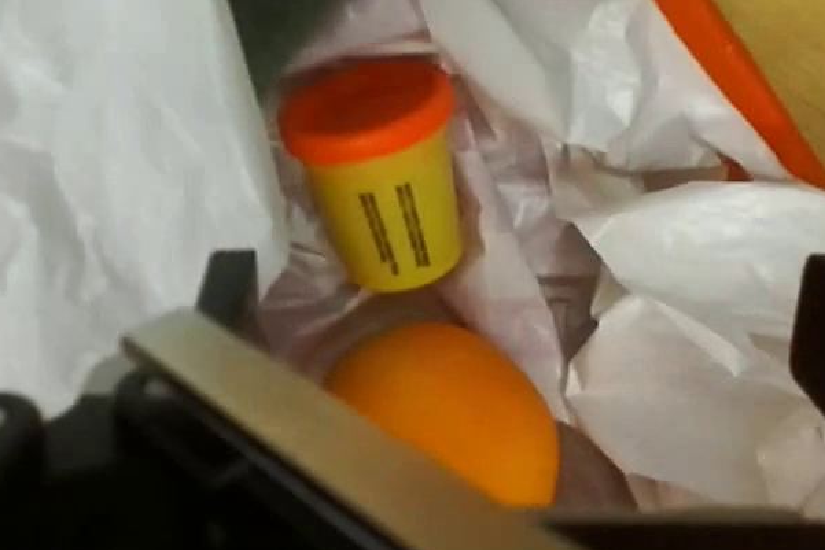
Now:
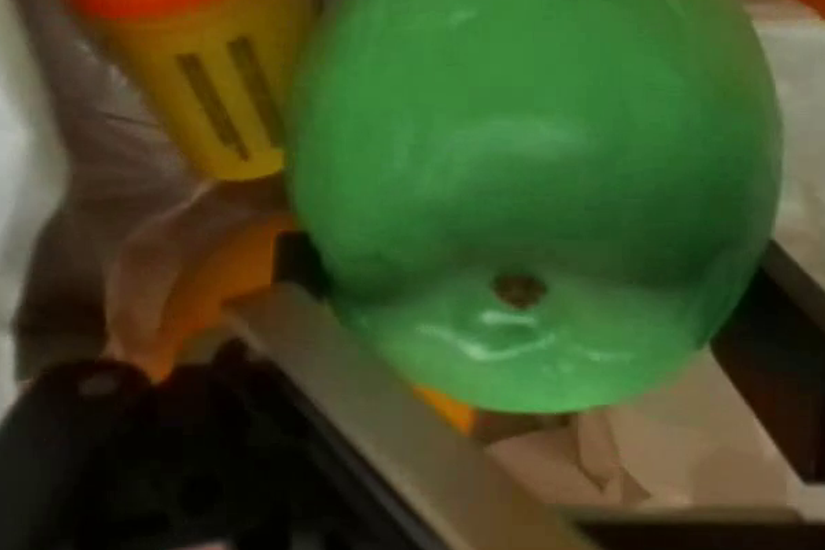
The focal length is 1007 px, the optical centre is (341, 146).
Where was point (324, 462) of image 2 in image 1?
on the gripper
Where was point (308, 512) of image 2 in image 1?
on the gripper
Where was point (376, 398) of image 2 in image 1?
on the gripper
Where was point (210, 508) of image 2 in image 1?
on the gripper
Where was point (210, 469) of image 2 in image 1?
on the gripper
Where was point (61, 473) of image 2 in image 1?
on the gripper
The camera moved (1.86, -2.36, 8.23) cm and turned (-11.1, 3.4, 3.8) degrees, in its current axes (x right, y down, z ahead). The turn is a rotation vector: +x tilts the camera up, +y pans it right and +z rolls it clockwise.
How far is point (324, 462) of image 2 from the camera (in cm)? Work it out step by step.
Same point in image 1: it moves with the camera, so can't triangulate
Estimated depth ≈ 9.6 cm
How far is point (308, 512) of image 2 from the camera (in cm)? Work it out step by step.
Same point in image 1: it moves with the camera, so can't triangulate
Estimated depth ≈ 10.1 cm
